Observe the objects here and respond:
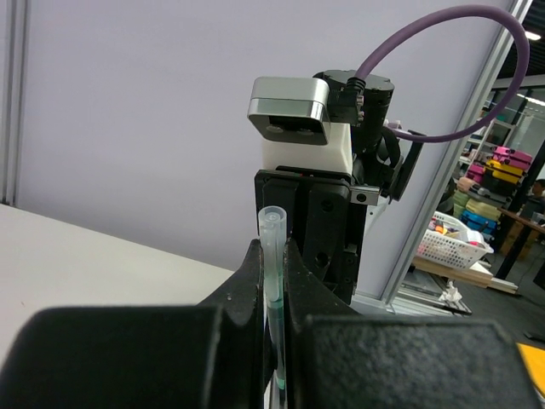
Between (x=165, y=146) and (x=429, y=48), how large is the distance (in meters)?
0.638

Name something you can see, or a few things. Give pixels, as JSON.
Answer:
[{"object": "white plastic mesh basket", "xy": [467, 249]}]

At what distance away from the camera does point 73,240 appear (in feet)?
2.428

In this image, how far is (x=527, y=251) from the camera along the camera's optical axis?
4151 mm

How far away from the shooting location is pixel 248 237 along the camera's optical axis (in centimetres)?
87.0

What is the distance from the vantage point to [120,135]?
0.800 m

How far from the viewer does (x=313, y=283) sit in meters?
0.097

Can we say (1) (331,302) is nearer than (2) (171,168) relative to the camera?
Yes

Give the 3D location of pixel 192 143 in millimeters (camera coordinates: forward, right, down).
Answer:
(799, -202, -149)

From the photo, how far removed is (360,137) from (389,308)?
28.88 inches

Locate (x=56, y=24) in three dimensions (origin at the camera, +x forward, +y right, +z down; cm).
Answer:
(73.0, -48.7, -40.1)

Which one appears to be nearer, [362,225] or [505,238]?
[362,225]

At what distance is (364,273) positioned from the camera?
88.8 cm

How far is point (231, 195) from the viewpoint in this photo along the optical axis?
0.835 meters

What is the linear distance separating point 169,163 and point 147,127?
0.318 ft

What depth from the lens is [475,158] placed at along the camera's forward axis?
5495 millimetres

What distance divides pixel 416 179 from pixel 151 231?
2.235ft

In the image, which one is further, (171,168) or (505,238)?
(505,238)
